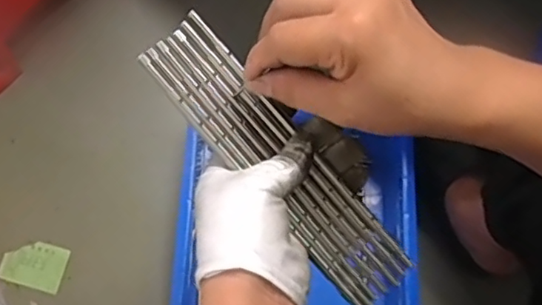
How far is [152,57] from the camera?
0.346 meters

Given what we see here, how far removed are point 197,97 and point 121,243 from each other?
549 millimetres

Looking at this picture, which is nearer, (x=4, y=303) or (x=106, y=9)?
(x=4, y=303)

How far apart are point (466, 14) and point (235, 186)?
2.531 feet

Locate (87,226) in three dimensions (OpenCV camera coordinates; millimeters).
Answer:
(-276, 110, 840)

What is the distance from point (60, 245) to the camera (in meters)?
0.821

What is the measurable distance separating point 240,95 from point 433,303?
57.9cm

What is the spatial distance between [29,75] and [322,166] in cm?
67.9

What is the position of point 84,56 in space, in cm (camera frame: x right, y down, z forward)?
(-30.4, -15.5, 90.2)

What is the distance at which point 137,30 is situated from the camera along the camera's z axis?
2.971 ft

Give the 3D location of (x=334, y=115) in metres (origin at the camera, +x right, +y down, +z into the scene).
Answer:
(0.033, -0.021, 0.319)

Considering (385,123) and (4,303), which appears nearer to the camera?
(385,123)

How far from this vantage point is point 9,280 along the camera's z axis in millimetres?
795

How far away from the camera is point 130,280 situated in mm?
833

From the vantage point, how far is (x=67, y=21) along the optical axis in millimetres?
928

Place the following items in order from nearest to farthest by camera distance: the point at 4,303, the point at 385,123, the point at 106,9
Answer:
1. the point at 385,123
2. the point at 4,303
3. the point at 106,9

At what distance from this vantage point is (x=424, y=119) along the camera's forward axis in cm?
31.6

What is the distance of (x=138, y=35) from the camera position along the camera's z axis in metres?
0.902

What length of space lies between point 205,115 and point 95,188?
556mm

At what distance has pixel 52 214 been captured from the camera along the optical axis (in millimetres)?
831

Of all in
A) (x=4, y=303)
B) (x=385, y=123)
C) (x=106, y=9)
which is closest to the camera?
(x=385, y=123)

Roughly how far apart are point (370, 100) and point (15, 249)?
0.674 metres
